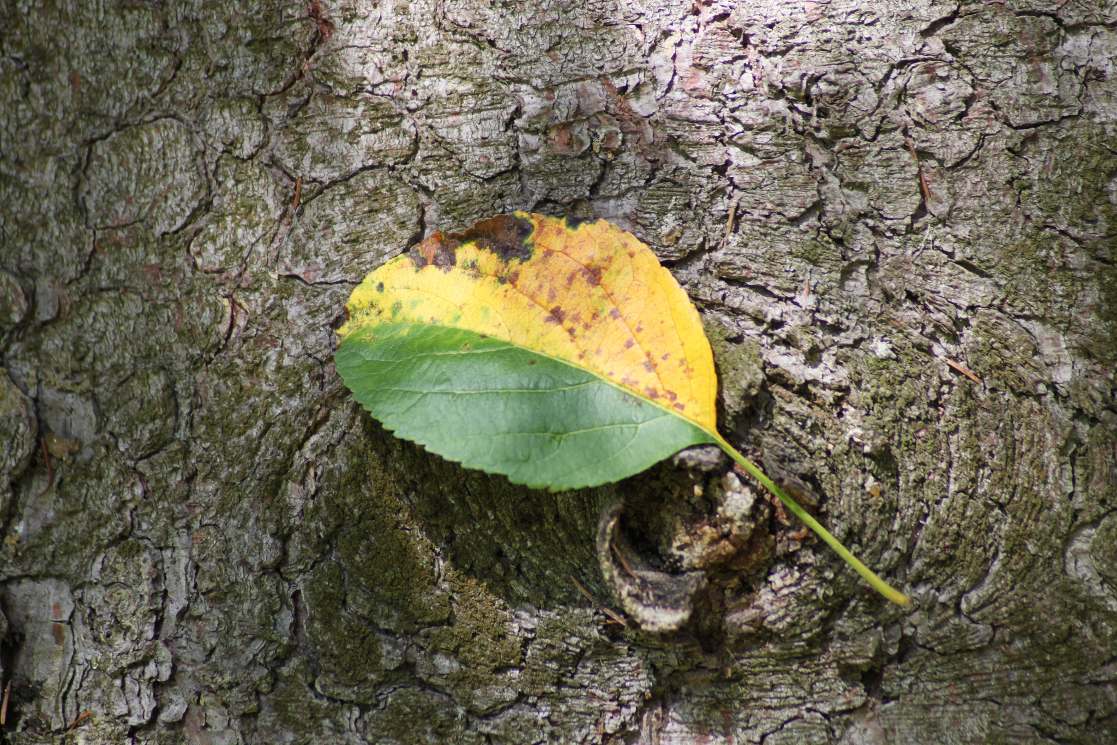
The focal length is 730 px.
Hey, how wide's the leaf near (x=536, y=355)? (Unit: m) Leave out the unit. Answer: 0.048
Depth estimate for the leaf stem near (x=817, y=526), please. (Unit: m) Leave out the unit. Answer: 0.126
Depth estimate for the leaf near (x=536, y=355), please. (Unit: m) Leave out the unit. Answer: 0.134
